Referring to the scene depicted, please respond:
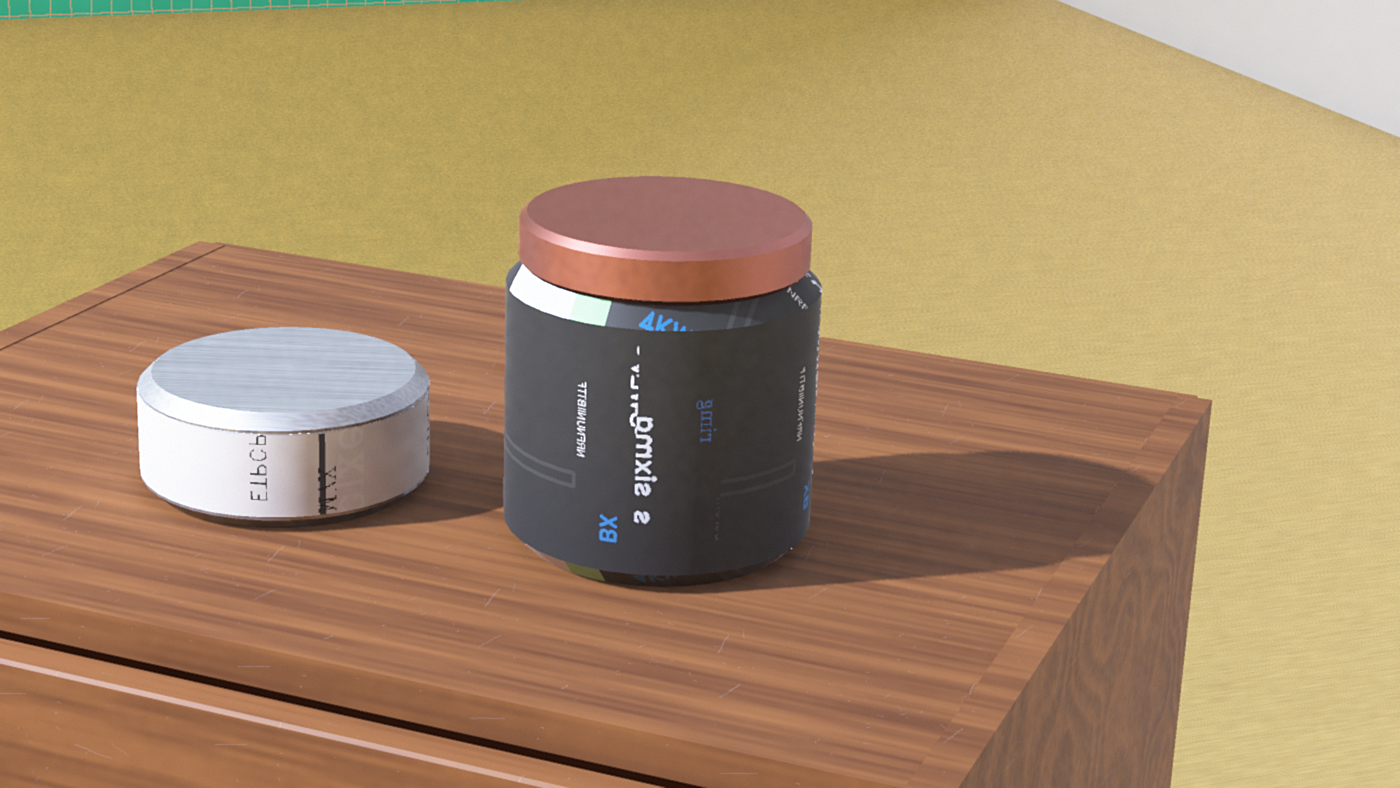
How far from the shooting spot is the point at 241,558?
0.711 meters

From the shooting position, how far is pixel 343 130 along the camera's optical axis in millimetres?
3108

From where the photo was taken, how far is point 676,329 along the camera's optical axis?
67.2 cm

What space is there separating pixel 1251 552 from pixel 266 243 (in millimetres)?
1140

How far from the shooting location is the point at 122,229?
8.781ft

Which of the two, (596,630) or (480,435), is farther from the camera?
(480,435)

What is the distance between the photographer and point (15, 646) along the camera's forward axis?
0.684 m

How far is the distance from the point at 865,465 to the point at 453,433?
0.130m

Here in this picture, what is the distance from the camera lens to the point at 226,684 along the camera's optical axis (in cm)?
97.3

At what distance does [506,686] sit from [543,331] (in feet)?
0.329

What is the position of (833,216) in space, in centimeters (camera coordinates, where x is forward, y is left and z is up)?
(282.0, -14.7, 19.5)

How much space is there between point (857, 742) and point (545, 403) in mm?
135

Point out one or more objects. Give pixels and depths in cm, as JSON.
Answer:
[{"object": "can", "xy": [284, 426], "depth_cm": 71.9}]

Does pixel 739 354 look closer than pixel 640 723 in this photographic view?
No

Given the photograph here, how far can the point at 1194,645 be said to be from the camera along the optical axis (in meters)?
1.799

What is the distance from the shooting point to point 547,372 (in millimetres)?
689

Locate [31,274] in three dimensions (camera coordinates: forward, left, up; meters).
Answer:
(2.519, 0.655, 0.117)

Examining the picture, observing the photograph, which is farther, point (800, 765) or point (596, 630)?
point (596, 630)
